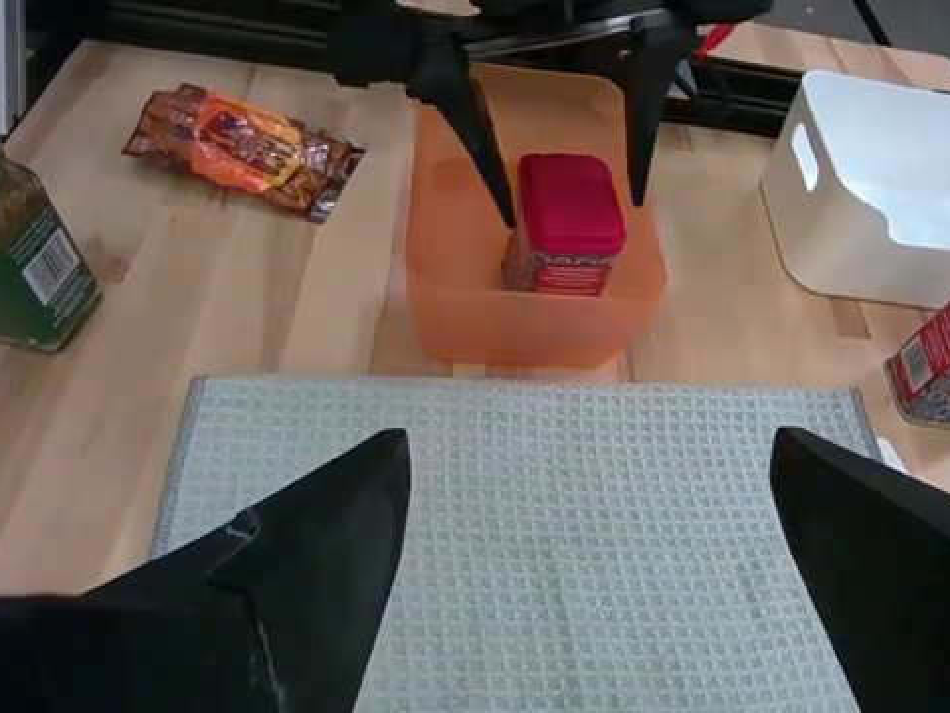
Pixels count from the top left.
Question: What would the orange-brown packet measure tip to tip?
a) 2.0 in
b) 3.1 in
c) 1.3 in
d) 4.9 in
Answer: d

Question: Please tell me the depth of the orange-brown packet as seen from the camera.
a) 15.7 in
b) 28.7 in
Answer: a

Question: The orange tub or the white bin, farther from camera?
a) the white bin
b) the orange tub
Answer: a

